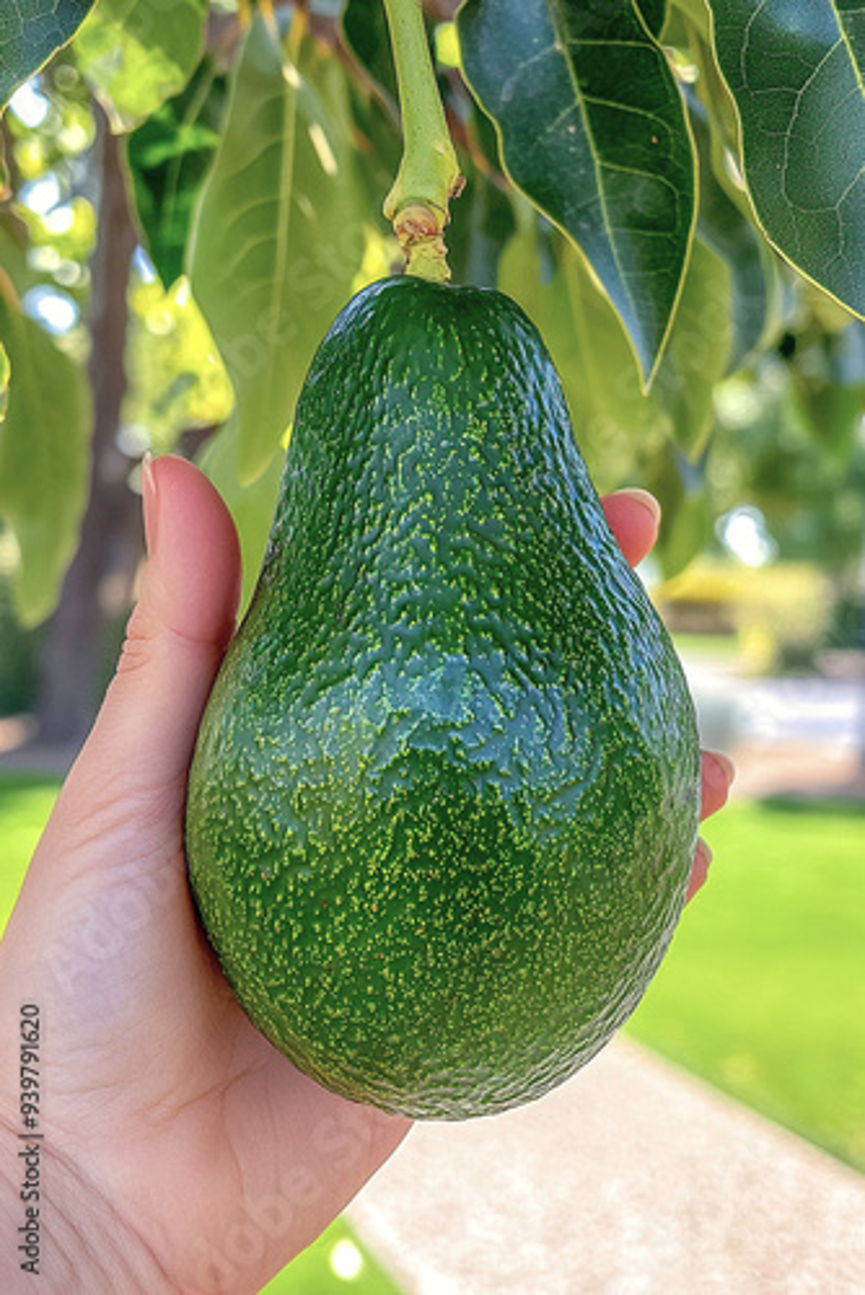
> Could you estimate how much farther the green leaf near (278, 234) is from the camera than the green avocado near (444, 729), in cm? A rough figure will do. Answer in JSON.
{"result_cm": 14}
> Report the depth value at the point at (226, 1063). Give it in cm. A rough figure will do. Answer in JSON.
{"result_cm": 52}
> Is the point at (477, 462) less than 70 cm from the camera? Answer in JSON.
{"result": true}
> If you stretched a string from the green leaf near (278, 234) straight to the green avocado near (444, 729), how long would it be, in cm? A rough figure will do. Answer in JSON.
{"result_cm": 18}
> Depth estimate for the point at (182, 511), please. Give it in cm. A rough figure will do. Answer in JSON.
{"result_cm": 49}
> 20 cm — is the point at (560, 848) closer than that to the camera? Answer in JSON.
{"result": false}
